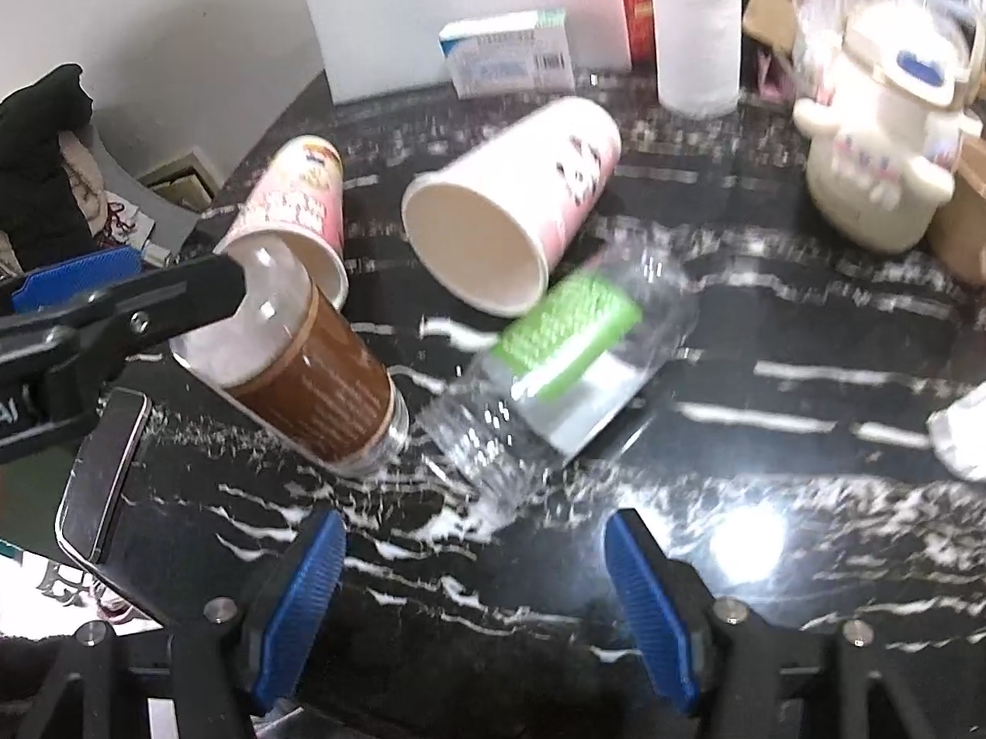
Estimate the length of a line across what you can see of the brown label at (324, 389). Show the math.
Real size ≈ 5.2 cm
Opposite edges: (287, 436), (362, 342)
Apparent size = sqrt((362 - 287)^2 + (436 - 342)^2) = 120 px
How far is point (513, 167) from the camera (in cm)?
21.6
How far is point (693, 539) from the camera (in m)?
0.19
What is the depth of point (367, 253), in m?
0.33
